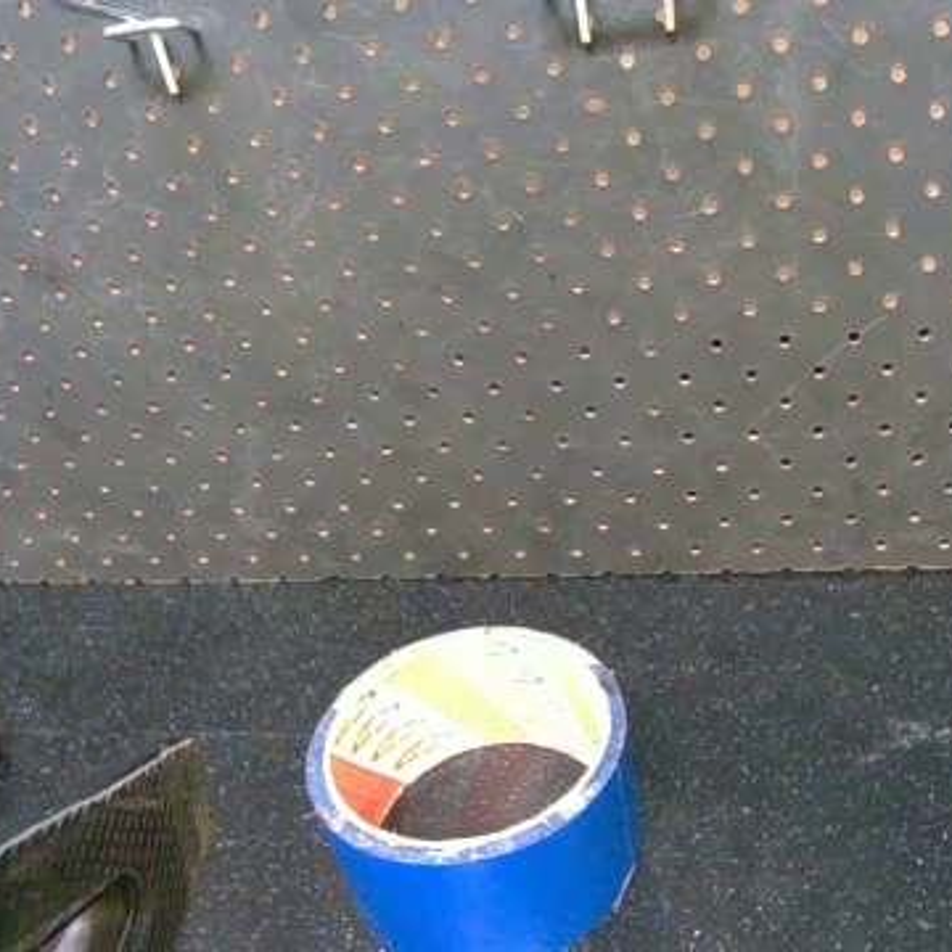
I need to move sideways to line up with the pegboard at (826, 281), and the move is 0.075 m to the right.
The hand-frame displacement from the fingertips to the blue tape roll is 0.024 m to the left, 0.120 m down and 0.070 m forward.
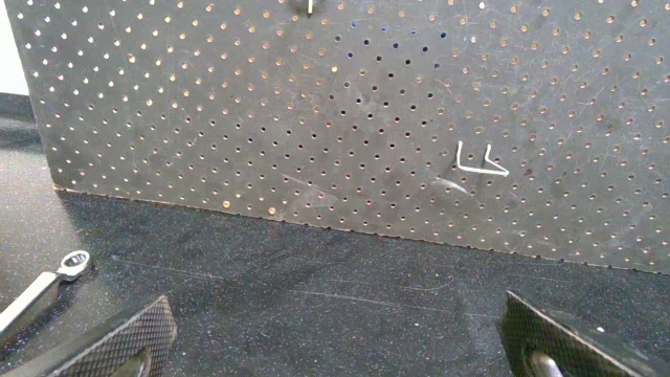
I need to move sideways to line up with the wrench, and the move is 0.235 m to the left.
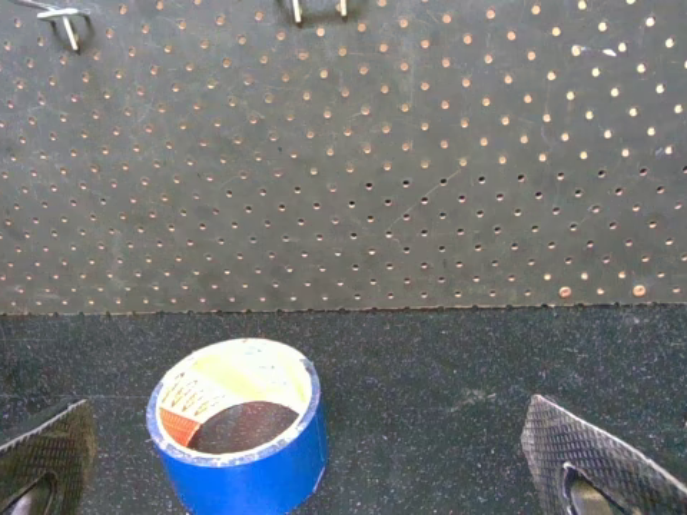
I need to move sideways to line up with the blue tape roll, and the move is 0.024 m to the left.
